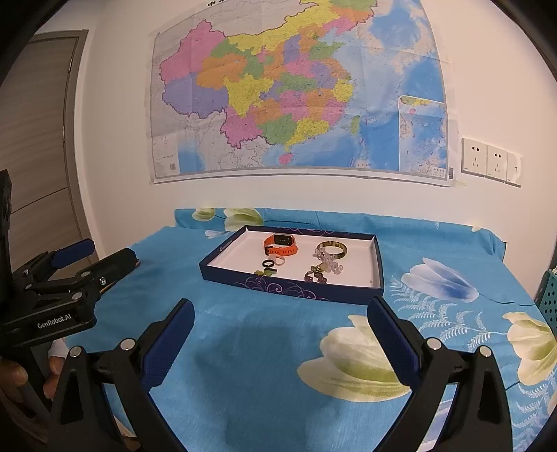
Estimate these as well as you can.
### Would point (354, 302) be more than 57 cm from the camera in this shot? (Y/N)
N

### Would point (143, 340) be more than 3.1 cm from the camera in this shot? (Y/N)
Y

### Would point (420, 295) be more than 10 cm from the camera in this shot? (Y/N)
Y

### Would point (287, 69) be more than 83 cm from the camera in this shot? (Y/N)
N

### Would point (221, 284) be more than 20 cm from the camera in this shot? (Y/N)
Y

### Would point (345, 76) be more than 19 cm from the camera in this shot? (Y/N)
Y

